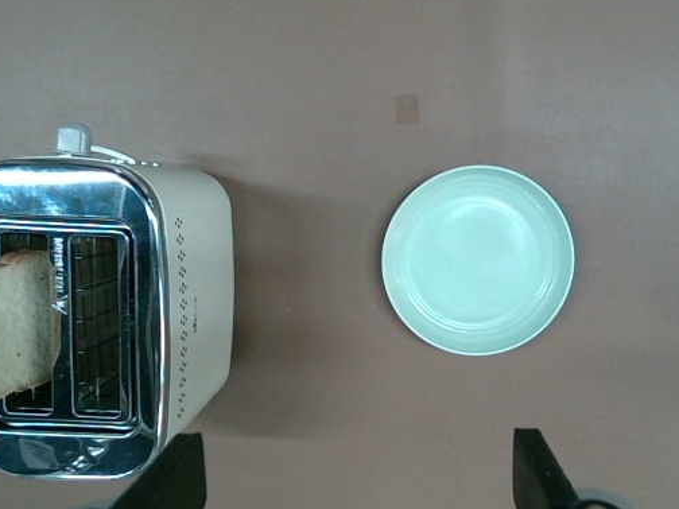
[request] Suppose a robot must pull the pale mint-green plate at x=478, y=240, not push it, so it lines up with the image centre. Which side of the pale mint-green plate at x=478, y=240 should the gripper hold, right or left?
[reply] left
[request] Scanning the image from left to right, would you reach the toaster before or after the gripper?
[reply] before
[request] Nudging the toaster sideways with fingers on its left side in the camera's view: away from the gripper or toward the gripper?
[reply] toward the gripper
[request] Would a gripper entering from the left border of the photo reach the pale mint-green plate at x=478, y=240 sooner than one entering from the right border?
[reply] no
